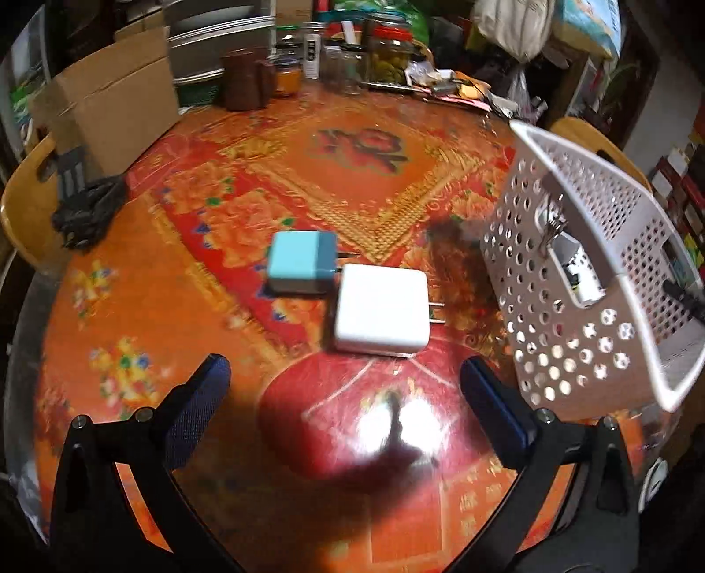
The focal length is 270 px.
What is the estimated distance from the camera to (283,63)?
1.287ft

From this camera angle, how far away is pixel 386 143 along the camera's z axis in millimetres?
364

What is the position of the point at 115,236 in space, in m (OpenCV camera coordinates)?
(-0.278, -0.050, 0.233)

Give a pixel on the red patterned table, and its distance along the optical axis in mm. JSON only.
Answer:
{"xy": [185, 309], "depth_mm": 198}

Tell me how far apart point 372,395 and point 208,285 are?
161 mm

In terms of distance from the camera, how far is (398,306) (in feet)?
0.564

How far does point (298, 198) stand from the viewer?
0.279 m

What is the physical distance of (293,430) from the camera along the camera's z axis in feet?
0.523

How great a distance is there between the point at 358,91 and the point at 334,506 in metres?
0.643

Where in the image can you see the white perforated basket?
[568, 282]

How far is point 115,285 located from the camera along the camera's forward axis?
0.201 metres

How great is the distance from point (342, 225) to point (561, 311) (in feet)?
0.671

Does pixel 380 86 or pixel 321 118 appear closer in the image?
pixel 321 118

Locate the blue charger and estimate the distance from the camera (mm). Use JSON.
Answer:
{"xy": [302, 261], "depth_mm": 193}

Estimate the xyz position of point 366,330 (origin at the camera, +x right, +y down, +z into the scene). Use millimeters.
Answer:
(13, 32, 164)

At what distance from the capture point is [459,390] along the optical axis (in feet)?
0.595

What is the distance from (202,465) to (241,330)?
0.363 ft

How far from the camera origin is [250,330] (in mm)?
196

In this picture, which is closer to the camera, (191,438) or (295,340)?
(191,438)

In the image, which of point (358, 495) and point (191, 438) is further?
point (358, 495)

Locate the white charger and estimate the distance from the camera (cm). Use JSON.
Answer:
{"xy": [381, 314], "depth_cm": 16.9}
